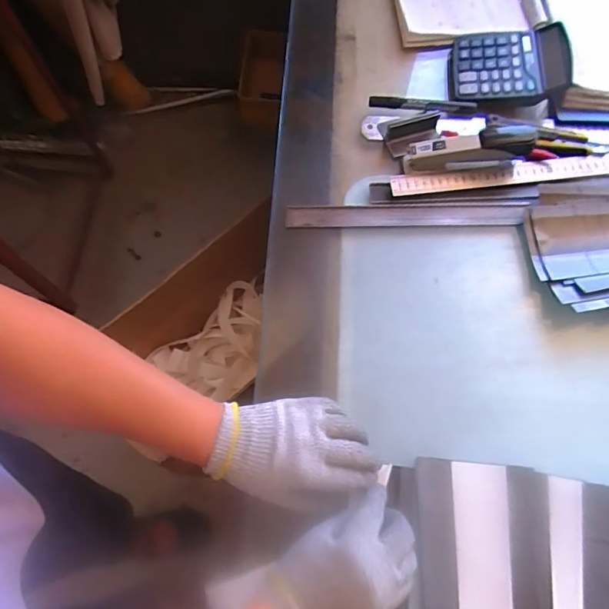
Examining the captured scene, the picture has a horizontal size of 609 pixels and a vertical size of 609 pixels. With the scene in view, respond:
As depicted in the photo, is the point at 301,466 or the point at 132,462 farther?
the point at 132,462

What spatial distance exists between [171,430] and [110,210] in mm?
1307

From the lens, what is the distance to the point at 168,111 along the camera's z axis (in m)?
1.70

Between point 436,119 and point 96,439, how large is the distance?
3.511 feet

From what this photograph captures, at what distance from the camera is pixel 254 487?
0.42 m

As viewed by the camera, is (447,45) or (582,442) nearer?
(582,442)

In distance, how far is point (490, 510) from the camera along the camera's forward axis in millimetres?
438

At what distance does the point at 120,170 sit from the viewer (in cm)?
153.5

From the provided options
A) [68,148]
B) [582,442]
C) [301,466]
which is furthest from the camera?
[68,148]

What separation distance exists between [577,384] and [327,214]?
33.9 centimetres

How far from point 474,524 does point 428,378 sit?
145 millimetres

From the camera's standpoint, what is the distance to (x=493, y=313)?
53.1 centimetres

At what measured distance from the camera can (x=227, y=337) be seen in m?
1.06

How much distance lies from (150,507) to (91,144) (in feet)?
3.80

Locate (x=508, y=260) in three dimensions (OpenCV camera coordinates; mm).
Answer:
(241, -52, 552)

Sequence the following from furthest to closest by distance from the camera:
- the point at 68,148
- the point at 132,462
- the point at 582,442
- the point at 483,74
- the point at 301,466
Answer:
the point at 68,148, the point at 132,462, the point at 483,74, the point at 582,442, the point at 301,466

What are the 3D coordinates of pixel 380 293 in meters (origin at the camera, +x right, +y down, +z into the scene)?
(0.087, -0.013, 0.537)

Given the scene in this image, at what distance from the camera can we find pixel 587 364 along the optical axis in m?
0.52

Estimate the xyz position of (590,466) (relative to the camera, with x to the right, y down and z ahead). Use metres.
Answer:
(0.286, 0.162, 0.467)

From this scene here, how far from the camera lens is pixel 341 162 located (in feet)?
2.00

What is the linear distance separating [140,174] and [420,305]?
1.30 metres

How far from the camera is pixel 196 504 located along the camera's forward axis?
1204 millimetres

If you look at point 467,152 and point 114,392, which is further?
point 467,152
